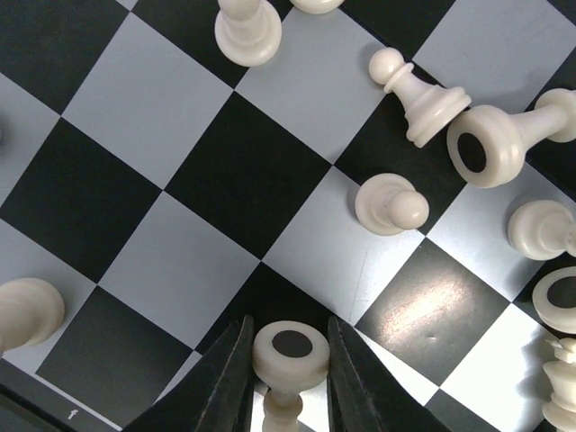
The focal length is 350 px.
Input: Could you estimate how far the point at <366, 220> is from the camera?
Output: Judging by eye, the point at <366, 220> is 0.090m from the camera.
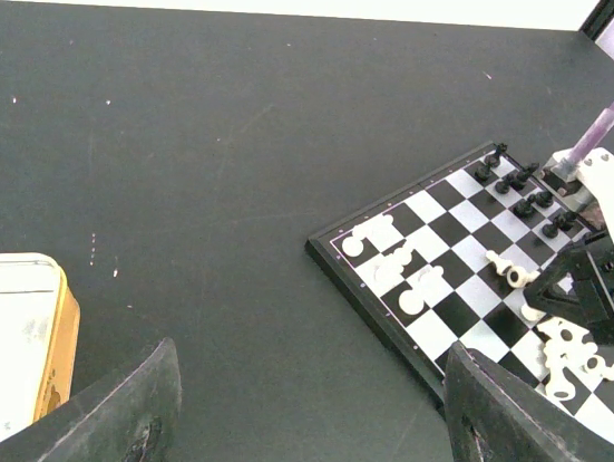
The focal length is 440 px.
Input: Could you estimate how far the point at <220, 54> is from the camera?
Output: Judging by eye, the point at <220, 54> is 0.536m from the camera.
